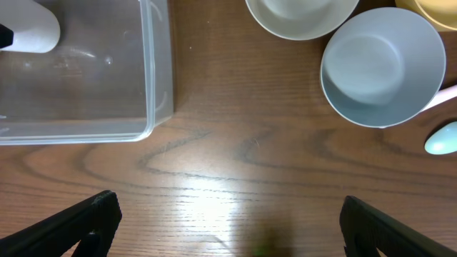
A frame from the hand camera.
<question>If a hook dragged the yellow bowl seen at (445, 17) horizontally until it reached the nearer side edge of the picture, would it move left or right?</question>
<answer>right</answer>
<question>Which side of the photo is the white bowl seen at (298, 20) not on, right or left?</question>
<answer>left</answer>
